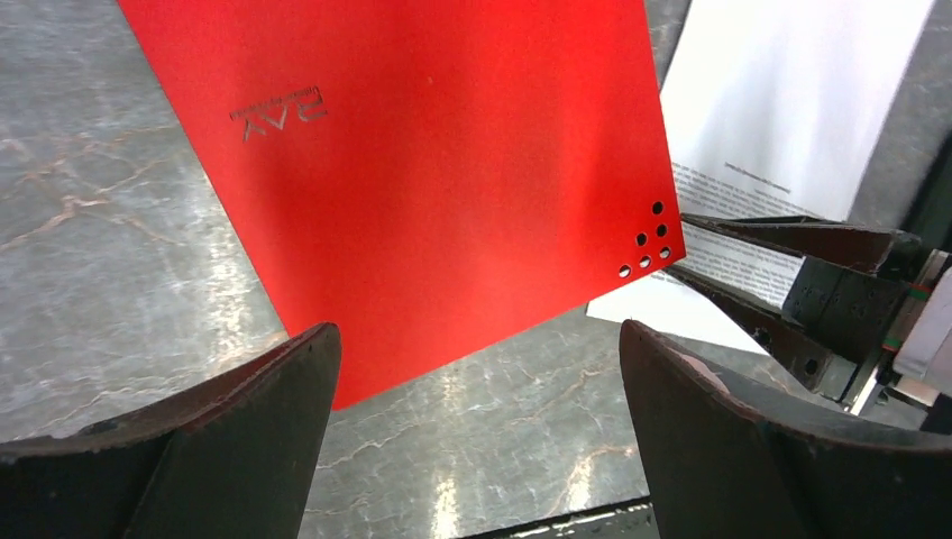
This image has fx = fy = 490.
To reach the sheet at (785, 75), the hand has to go right.
